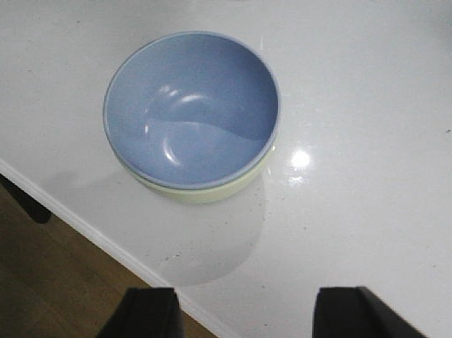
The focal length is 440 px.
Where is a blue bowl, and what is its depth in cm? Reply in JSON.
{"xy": [191, 108], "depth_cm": 39.4}
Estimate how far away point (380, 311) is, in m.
0.096
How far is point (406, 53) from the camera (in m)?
0.458
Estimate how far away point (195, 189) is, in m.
0.323
